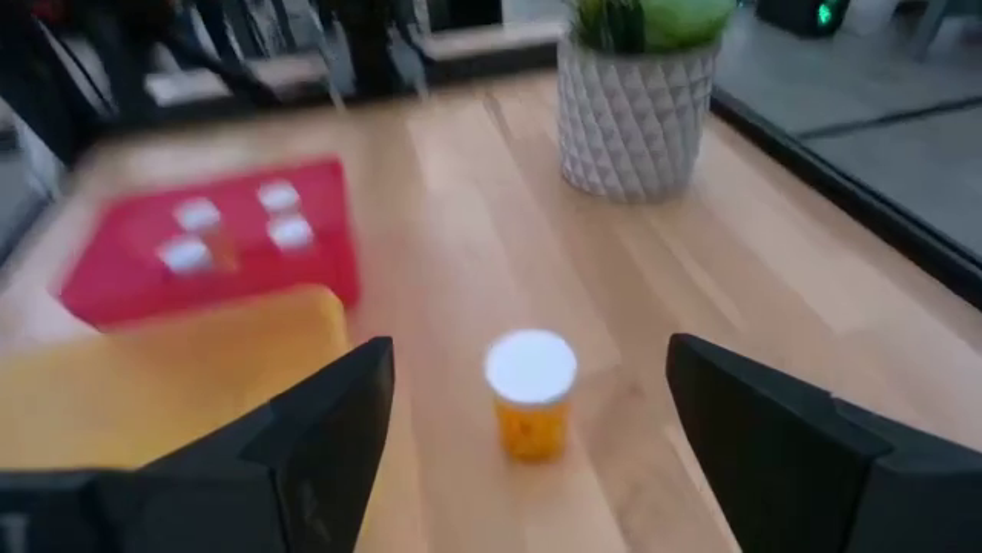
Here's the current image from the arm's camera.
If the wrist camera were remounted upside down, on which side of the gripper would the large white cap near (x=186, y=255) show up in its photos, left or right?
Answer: Right
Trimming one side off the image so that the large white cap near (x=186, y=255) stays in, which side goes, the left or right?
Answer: Right
